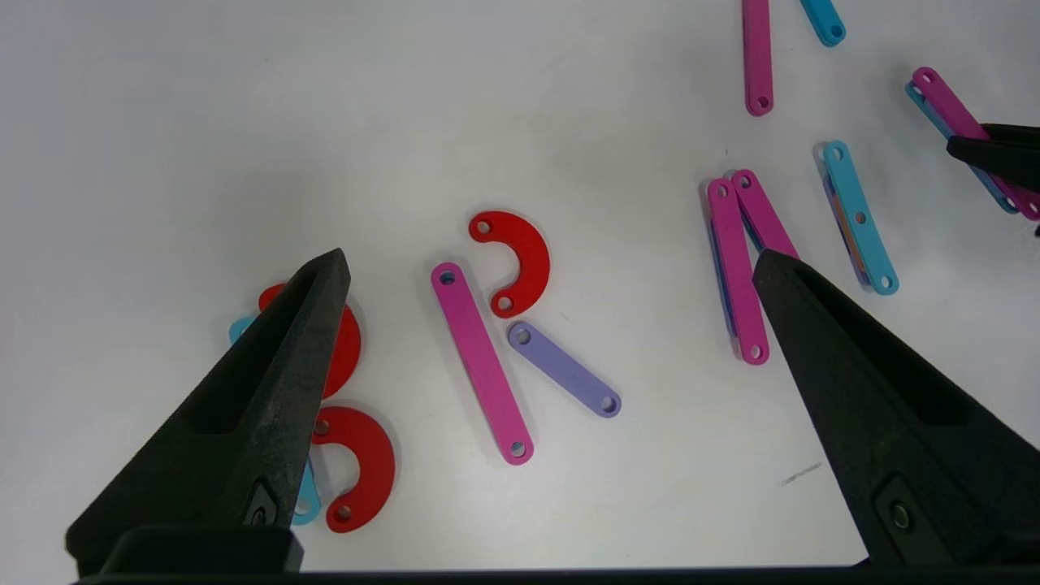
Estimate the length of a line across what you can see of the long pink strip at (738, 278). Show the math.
Real size ≈ 13.0 cm
Endpoints: (718, 179), (756, 364)
Size in pixels = √((756 - 718)² + (364 - 179)²) = 189 px
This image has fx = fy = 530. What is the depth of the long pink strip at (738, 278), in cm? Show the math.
Distance = focal length × real size / size in pixels = 530 × 13.0 / 189 = 36.5 cm
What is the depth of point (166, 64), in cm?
31.4
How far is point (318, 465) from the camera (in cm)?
30.5
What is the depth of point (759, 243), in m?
0.37
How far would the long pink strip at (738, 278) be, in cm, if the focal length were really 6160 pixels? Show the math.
Distance = focal length × real size / size in pixels = 6160 × 13.0 / 189 = 423.7 cm
